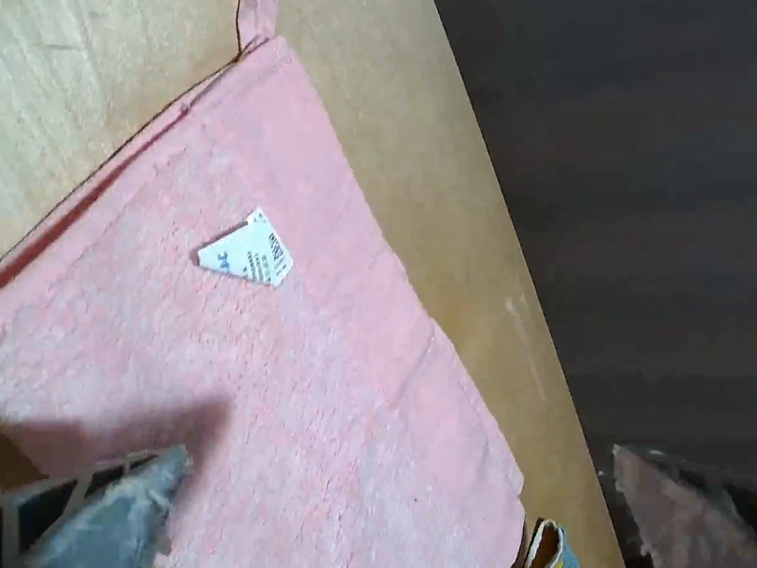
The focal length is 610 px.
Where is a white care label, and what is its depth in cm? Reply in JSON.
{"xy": [253, 251], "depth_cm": 22.4}
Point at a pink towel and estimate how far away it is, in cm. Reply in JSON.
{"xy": [349, 516], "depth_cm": 26.1}
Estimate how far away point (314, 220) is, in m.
0.250
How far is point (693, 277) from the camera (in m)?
1.008
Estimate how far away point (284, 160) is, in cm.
23.4
